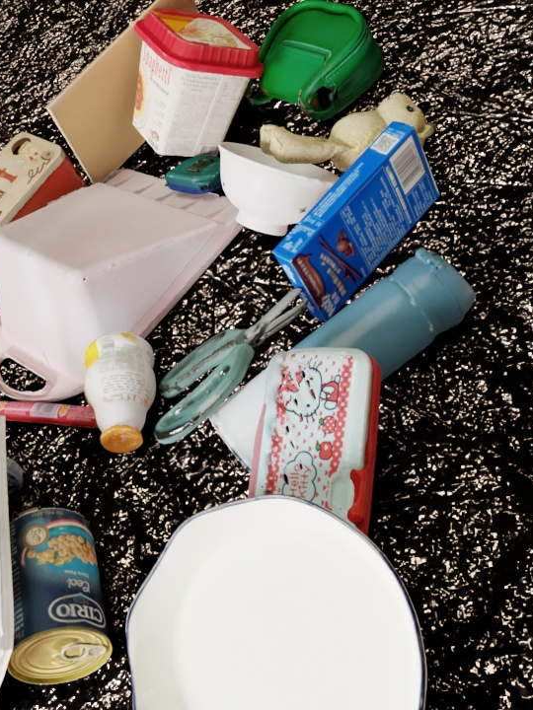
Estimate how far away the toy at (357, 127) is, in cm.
82.2
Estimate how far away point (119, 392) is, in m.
0.758
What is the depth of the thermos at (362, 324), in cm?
69.5
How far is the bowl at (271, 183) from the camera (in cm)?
84.0
